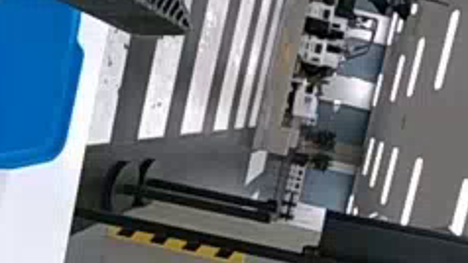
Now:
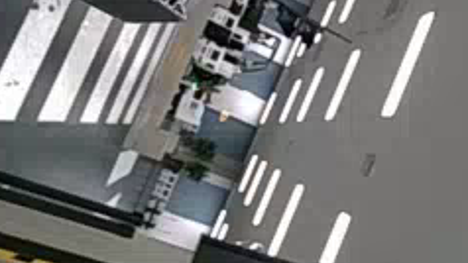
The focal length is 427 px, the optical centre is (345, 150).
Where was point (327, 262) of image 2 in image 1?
[456, 228]
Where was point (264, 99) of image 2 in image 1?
[372, 81]
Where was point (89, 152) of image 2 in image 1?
[225, 156]
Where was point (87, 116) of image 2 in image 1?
[218, 125]
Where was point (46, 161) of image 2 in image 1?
[193, 168]
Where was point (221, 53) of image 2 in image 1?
[323, 46]
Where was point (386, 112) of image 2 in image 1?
out of view
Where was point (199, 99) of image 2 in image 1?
[311, 93]
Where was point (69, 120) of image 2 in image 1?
[205, 130]
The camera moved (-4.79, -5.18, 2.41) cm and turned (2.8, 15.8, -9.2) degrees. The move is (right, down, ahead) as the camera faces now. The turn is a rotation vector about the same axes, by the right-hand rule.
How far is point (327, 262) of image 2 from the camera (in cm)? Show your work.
Same point in image 1: (456, 228)
Lens distortion: small
Corrected for the turn = (456, 228) rotated by (-2.8, -15.8, 9.2) degrees = (322, 254)
Parallax in y = 254 - 262 = -8 px, too small to triangulate
Estimated depth ≈ 441.8 cm
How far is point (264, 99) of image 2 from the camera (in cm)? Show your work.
Same point in image 1: (372, 81)
Lens distortion: small
Corrected for the turn = (372, 81) rotated by (-2.8, -15.8, 9.2) degrees = (263, 97)
Parallax in y = 97 - 99 = -2 px, too small to triangulate
Estimated depth ≈ 1191.2 cm
